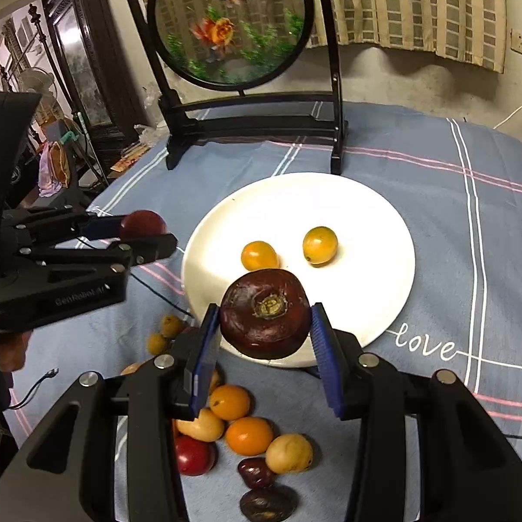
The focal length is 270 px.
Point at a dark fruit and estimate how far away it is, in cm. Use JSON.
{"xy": [265, 316], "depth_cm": 10.8}
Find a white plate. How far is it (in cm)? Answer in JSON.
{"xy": [363, 289], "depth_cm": 26.0}
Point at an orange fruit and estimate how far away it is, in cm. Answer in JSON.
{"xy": [248, 436], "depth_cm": 17.4}
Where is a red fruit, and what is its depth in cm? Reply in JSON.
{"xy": [195, 455], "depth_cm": 16.6}
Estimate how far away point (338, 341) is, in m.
0.088
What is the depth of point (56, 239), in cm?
14.7
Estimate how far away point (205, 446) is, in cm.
17.8
